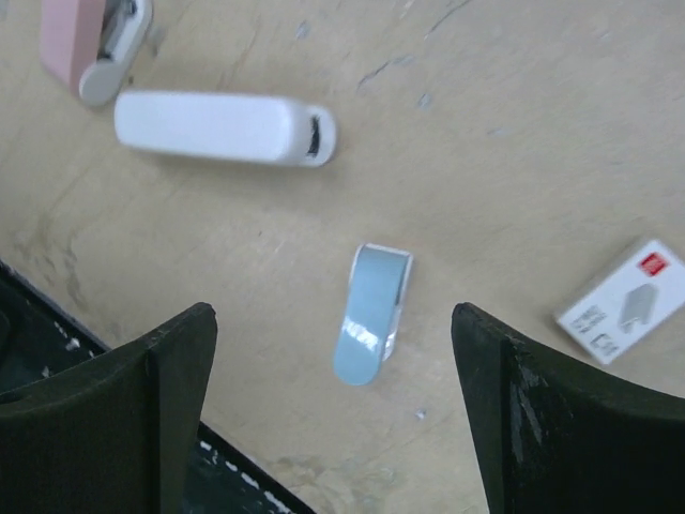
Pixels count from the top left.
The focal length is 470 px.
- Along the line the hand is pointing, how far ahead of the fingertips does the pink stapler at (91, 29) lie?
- 14.7 centimetres
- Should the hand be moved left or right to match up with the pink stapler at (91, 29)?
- Left
